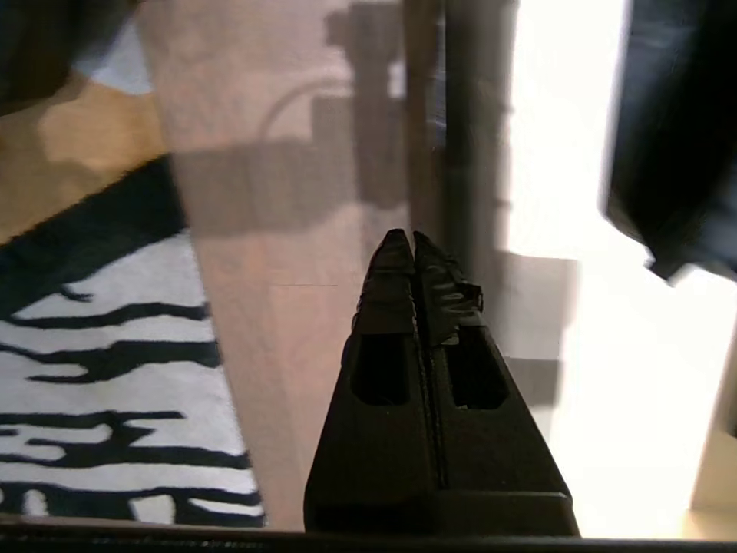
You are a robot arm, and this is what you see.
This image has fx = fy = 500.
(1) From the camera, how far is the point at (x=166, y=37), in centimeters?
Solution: 50.9 cm
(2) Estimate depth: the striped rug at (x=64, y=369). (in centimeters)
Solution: 69.9 cm
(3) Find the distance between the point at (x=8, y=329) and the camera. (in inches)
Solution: 26.8 in
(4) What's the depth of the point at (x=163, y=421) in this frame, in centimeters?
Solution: 72.0 cm
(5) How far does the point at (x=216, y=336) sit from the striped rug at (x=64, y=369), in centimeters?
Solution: 24.5 cm
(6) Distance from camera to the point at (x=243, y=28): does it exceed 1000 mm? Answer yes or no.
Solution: no
